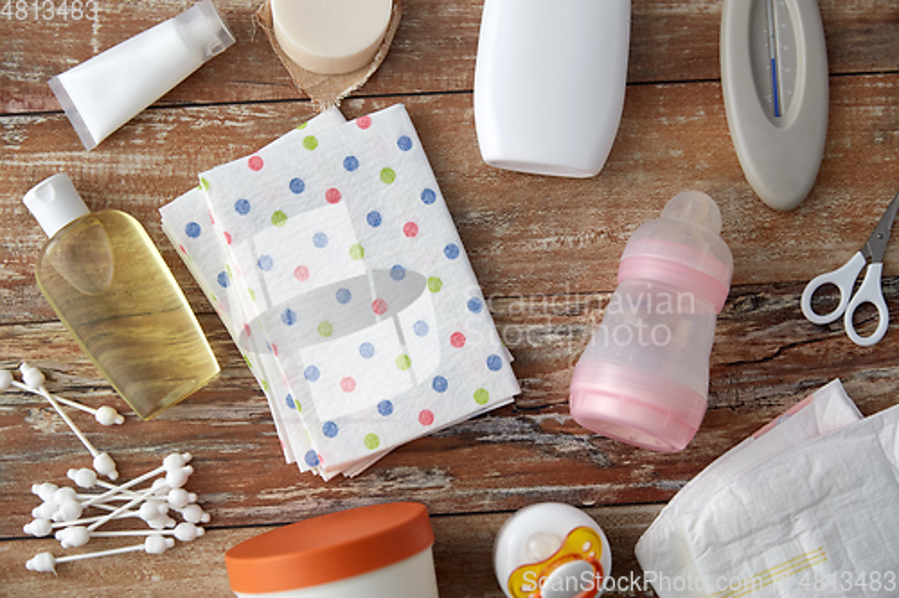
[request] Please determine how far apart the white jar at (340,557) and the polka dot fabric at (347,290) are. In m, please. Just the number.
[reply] 0.134
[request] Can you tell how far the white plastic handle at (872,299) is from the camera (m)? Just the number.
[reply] 0.482
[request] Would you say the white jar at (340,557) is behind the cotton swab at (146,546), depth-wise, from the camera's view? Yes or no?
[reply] No
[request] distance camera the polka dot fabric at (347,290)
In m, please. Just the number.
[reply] 0.463
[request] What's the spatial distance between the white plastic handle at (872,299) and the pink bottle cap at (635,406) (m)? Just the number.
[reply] 0.152
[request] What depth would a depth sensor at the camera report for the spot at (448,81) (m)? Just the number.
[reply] 0.482
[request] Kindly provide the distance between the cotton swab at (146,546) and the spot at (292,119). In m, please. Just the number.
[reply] 0.229
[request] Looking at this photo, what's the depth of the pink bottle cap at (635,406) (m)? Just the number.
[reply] 0.433
